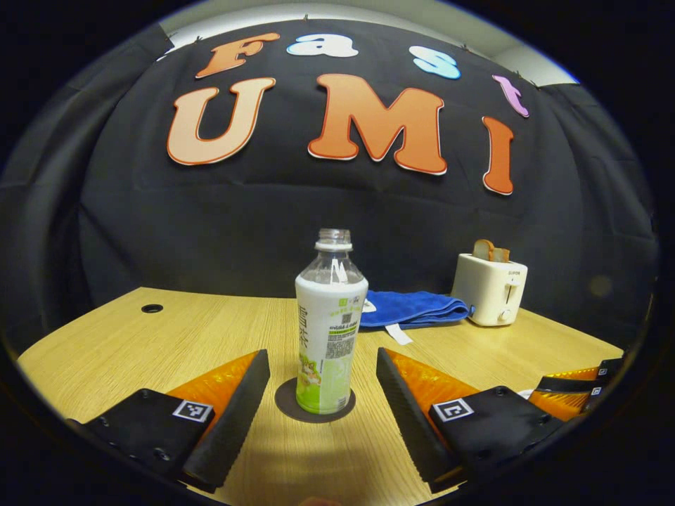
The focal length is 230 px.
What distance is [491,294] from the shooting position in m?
0.42

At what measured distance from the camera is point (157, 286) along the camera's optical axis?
0.49 m

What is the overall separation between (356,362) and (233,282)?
388 millimetres

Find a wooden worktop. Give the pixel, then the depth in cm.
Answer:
[166, 344], 27.1 cm

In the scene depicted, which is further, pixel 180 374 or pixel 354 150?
pixel 354 150

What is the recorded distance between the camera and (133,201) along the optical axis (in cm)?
42.2

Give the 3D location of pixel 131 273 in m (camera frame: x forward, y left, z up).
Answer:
(0.462, 0.616, -0.066)

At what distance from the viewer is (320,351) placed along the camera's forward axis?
6.57 inches

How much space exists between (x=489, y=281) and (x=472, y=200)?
0.910 ft

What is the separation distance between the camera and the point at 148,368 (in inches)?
7.61

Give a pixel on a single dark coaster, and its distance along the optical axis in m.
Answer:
(292,406), 0.194 m

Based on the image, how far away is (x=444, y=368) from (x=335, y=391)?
21.1 centimetres

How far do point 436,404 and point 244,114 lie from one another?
677 millimetres

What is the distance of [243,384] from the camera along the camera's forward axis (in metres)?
0.09

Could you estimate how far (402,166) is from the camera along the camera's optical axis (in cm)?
50.8

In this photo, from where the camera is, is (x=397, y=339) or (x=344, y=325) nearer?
(x=344, y=325)

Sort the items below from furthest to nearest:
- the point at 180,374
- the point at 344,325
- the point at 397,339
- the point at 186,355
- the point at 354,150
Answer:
the point at 354,150, the point at 397,339, the point at 186,355, the point at 180,374, the point at 344,325

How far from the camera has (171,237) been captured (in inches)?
18.55

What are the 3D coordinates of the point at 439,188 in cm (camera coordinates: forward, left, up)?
(54.2, -27.7, 19.7)
